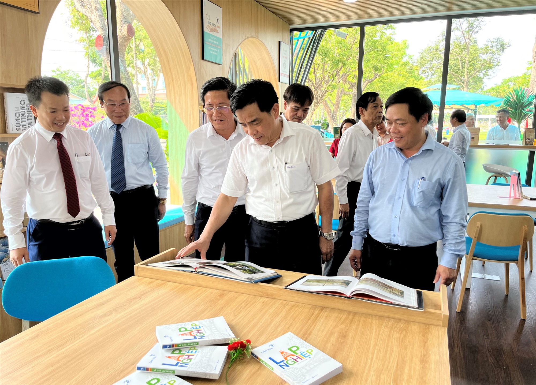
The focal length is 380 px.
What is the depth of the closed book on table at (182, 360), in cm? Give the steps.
Opposite edges: (141, 358), (224, 365)
Actual size ≈ 23.6 cm
Apparent size = √((224 − 141)² + (365 − 358)²) = 83 px
Distance from the camera = focal length × actual size ÷ apparent size = 380 × 23.6 ÷ 83 = 108.0 cm
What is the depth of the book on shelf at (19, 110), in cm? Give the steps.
Opposite edges: (19, 93), (19, 133)
Actual size ≈ 26.6 cm
Apparent size = 133 − 93 = 40 px
Distance from the camera = focal length × actual size ÷ apparent size = 380 × 26.6 ÷ 40 = 252.7 cm
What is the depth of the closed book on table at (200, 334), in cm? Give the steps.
Opposite edges: (157, 340), (230, 328)
Actual size ≈ 23.5 cm
Apparent size = √((230 − 157)² + (340 − 328)²) = 74 px
Distance from the camera = focal length × actual size ÷ apparent size = 380 × 23.5 ÷ 74 = 120.7 cm
